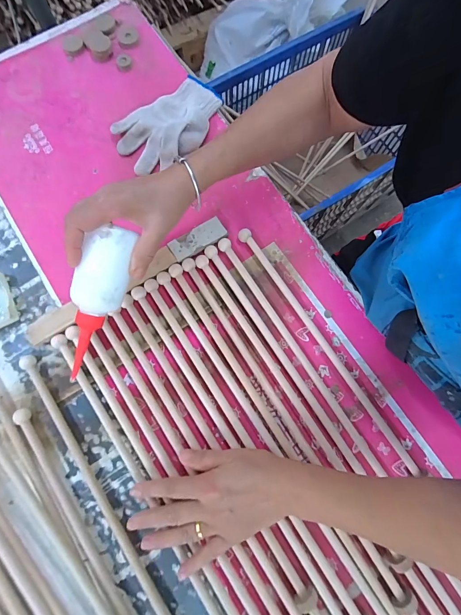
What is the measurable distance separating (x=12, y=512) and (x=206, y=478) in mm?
242

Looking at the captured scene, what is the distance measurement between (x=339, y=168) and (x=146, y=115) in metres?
0.826

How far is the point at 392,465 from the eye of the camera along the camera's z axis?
0.391 m

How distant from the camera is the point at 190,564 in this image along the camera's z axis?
0.352 metres

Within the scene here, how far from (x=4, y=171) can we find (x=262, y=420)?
1.712 ft

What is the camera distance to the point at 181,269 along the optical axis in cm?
42.5

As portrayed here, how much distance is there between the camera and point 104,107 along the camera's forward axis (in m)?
0.481

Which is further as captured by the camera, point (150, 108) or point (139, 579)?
point (150, 108)

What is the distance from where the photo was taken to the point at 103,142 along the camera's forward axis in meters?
0.467

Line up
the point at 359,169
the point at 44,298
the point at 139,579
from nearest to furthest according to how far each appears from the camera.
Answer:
the point at 139,579, the point at 44,298, the point at 359,169

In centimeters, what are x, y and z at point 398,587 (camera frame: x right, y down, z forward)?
(18.7, 30.6, 35.5)

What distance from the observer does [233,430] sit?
1.299 feet

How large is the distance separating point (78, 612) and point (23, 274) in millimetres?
409

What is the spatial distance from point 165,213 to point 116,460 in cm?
30.6

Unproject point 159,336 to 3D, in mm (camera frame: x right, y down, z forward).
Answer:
(-96, 36, 417)

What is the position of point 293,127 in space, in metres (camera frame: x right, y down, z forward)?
(0.074, -0.213, 0.341)

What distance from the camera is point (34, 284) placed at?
43.2 cm

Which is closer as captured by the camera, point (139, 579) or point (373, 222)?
point (139, 579)

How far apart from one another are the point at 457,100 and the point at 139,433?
0.477 meters

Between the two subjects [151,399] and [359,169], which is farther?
[359,169]

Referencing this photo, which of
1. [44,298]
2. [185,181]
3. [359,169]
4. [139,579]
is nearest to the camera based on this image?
[185,181]

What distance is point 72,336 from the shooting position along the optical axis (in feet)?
1.336

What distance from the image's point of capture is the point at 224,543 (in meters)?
0.352
